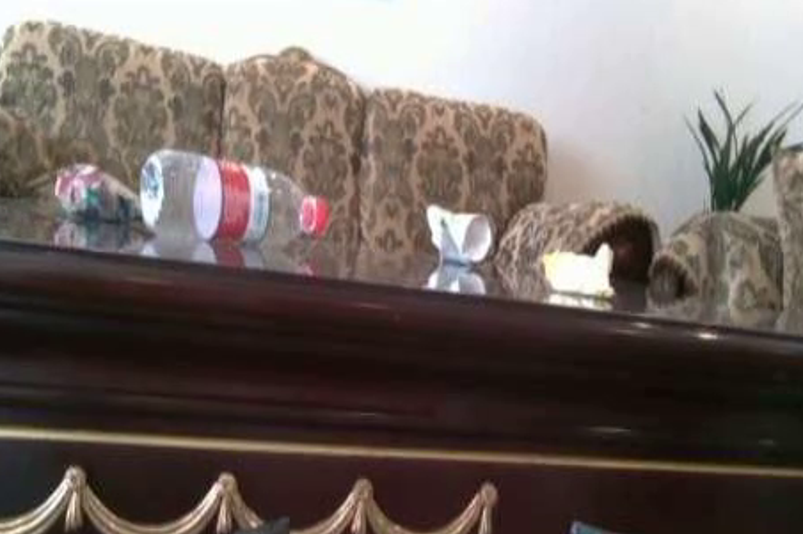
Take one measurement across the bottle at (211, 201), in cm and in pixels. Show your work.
True size ~ 21.7 cm
Endpoints: (141, 190), (327, 221)
Size in the image = sqrt((327 - 141)**2 + (221 - 190)**2) = 189 px
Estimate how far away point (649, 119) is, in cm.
280.5
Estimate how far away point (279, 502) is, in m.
0.47
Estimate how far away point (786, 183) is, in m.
1.51
